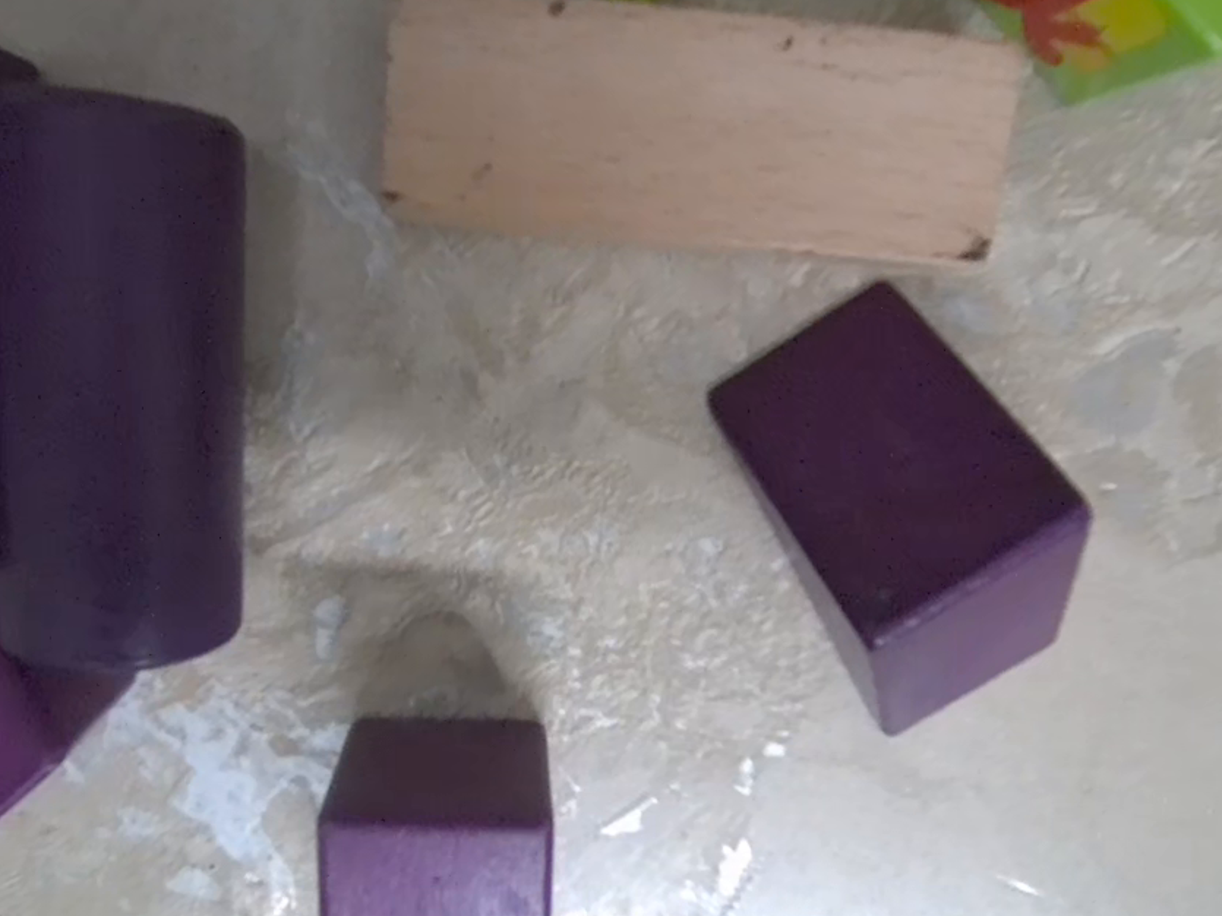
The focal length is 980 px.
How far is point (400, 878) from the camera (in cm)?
12.2
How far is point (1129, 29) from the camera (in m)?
0.108
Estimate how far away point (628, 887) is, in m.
0.156
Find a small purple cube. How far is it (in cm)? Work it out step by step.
Position in the image: (435, 886)
Edge pixels: (319, 875), (550, 875)
Apparent size = 550 − 319 = 231 px
Real size ≈ 2.9 cm
Distance from the camera = focal length × real size ÷ apparent size = 980 × 2.9 ÷ 231 = 12.3 cm
